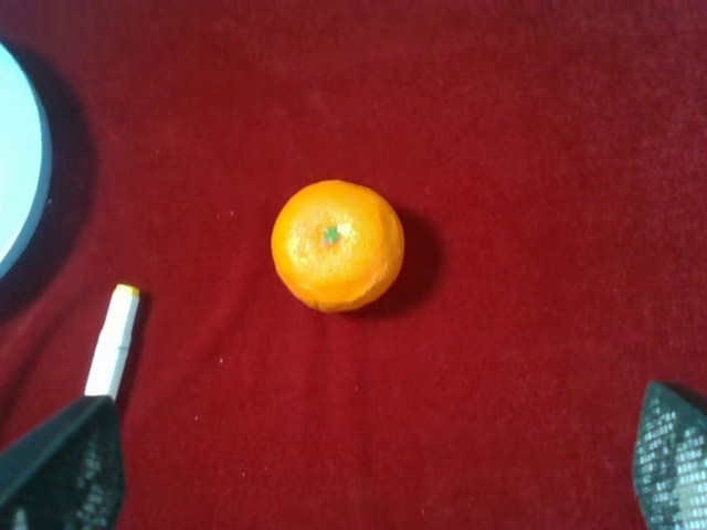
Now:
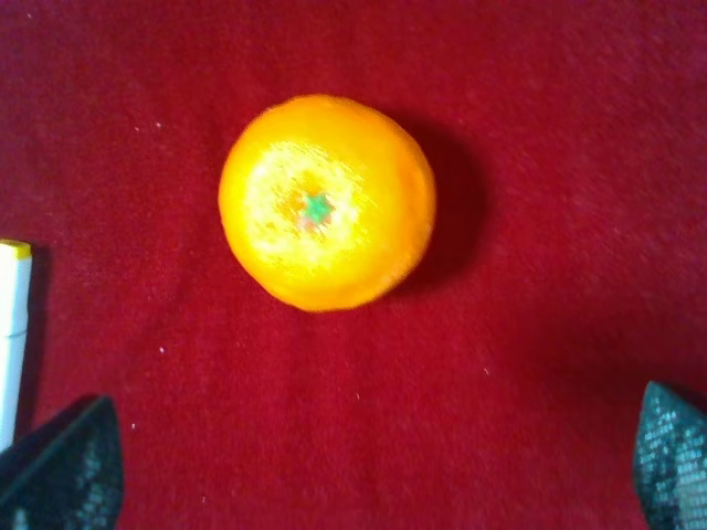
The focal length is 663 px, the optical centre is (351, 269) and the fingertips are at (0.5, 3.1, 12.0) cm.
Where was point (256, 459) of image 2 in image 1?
[283, 441]
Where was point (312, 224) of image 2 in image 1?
[328, 242]
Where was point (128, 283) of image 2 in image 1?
[202, 315]
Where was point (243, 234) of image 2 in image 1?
[287, 252]
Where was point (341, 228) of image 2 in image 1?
[345, 245]
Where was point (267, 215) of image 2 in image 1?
[302, 240]
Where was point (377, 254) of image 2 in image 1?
[367, 261]
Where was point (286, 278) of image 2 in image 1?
[311, 277]
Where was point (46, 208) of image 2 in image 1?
[153, 266]
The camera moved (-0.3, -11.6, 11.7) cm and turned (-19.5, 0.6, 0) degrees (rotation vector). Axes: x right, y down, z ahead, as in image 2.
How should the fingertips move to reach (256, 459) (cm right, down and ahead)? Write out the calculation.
Same point in image 1: (283, 441)
Lens distortion: small
Without the rotation = (283, 441) rotated by (19.5, -0.6, 0) degrees = (278, 212)
Shift in y = 212 - 459 = -247 px
Pixels from centre = 212 - 269 = -57 px
Depth = (focal length * move down - pixels from centre * move ahead) / shift = (663 * (-11.6) - (-57) * 11.7) / (-247) = (-7690.8 - (-666.9)) / (-247) = -7023.9 / (-247) = 28.4 cm
Right of the camera = (x - centre x) * depth / focal length = (256 - 351) * 28.4 / 663 = -4.1 cm
Down from the camera = (y - centre y) * depth / focal length = (459 - 269) * 28.4 / 663 = 8.1 cm
From the fingertips = (right, down, depth) - fingertips = (-4.1, 8.1, 28.4) - (0.5, 3.1, 12.0) = (-4.6, 5.0, 16.4) cm
Is that point where the fingertips would close? no
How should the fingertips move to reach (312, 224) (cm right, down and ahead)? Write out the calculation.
Same point in image 1: (328, 242)
Lens distortion: small
Without the rotation = (328, 242) rotated by (19.5, -0.6, 0) degrees = (319, 3)
Shift in y = 3 - 224 = -221 px
Pixels from centre = 3 - 269 = -266 px
Depth = (focal length * move down - pixels from centre * move ahead) / shift = (663 * (-11.6) - (-266) * 11.7) / (-221) = (-7690.8 - (-3112.2)) / (-221) = -4578.6 / (-221) = 20.7 cm
Right of the camera = (x - centre x) * depth / focal length = (312 - 351) * 20.7 / 663 = -1.2 cm
Down from the camera = (y - centre y) * depth / focal length = (224 - 269) * 20.7 / 663 = -1.4 cm
From the fingertips = (right, down, depth) - fingertips = (-1.2, -1.4, 20.7) - (0.5, 3.1, 12.0) = (-1.7, -4.5, 8.7) cm
Is that point where the fingertips would close? no
